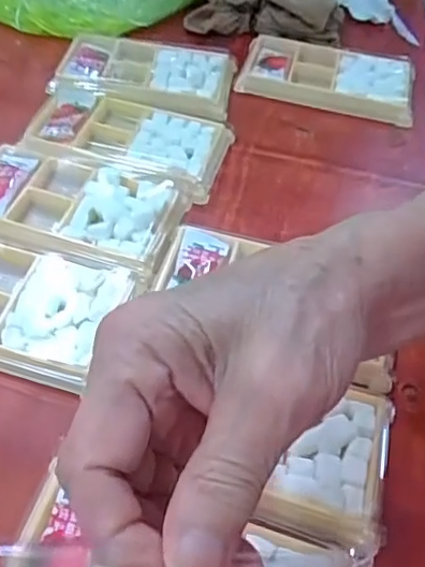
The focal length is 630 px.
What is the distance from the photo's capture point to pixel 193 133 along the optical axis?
449mm

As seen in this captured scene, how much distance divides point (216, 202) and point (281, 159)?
0.227 ft

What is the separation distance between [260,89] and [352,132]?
0.08m

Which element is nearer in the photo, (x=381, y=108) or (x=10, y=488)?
(x=10, y=488)

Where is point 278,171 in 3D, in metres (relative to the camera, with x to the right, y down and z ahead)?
(0.045, -0.078, 0.451)

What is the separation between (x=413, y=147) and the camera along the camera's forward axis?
0.50 m

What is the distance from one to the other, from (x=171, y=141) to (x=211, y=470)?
317mm

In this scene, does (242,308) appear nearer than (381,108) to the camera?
Yes

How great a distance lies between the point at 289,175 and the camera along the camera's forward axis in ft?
1.48

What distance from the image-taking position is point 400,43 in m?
0.60

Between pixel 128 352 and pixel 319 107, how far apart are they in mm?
388

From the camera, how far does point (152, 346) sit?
0.17 meters

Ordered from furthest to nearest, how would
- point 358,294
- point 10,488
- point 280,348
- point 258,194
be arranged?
point 258,194
point 10,488
point 358,294
point 280,348

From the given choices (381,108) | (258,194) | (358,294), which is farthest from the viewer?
(381,108)

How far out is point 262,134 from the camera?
18.83 inches

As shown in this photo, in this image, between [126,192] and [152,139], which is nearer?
[126,192]

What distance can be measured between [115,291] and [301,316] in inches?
7.41

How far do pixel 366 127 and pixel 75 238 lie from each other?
0.26 metres

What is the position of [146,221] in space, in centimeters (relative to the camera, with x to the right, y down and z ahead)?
(-4.0, -3.7, 38.4)

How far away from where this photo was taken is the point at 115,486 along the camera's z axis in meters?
0.16

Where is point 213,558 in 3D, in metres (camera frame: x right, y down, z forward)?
(0.000, 0.068, 0.153)

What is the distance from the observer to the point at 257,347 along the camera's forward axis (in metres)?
0.17

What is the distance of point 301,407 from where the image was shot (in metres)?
0.17
